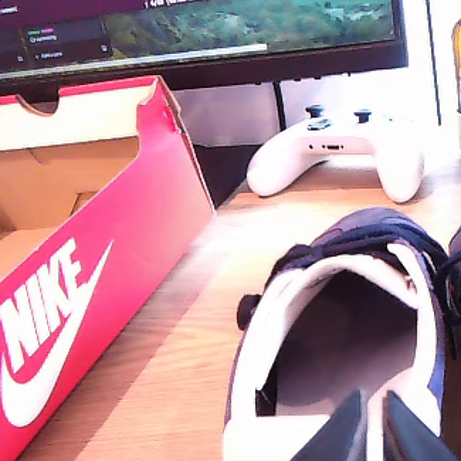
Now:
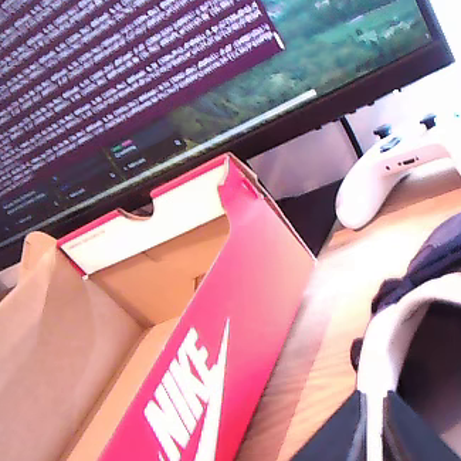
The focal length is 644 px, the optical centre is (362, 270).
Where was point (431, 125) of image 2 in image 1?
[364, 120]
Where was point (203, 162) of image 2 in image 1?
[127, 77]
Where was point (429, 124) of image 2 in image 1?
[362, 118]
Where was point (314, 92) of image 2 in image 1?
[265, 47]
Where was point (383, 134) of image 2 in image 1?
[315, 113]
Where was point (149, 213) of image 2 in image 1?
[51, 110]
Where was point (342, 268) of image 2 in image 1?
[238, 229]
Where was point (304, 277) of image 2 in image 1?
[200, 225]
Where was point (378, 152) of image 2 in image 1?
[305, 129]
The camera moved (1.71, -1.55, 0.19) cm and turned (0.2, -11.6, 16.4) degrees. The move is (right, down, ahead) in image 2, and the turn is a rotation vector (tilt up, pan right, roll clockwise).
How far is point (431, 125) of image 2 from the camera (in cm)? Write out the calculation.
Same point in image 1: (364, 120)
Lens distortion: small
With the camera's turn undone = (364, 120) rotated by (-0.2, 11.6, -16.4) degrees = (451, 107)
Shift in x = 451 − 431 = 20 px
Pixels from centre = 451 − 362 = 89 px
Depth = (focal length × move right − pixels from centre × move ahead) / shift = (644 × 1.71 − 89 × 0.19) / 20 = (1101.24 − 16.91) / 20 = 1084.33 / 20 = 54.2 cm
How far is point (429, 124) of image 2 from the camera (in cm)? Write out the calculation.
Same point in image 1: (362, 118)
Lens distortion: small
With the camera's turn undone = (362, 118) rotated by (-0.2, 11.6, -16.4) degrees = (449, 106)
Shift in x = 449 − 429 = 20 px
Pixels from centre = 449 − 362 = 87 px
Depth = (focal length × move right − pixels from centre × move ahead) / shift = (644 × 1.71 − 87 × 0.19) / 20 = (1101.24 − 16.53) / 20 = 1084.71 / 20 = 54.2 cm
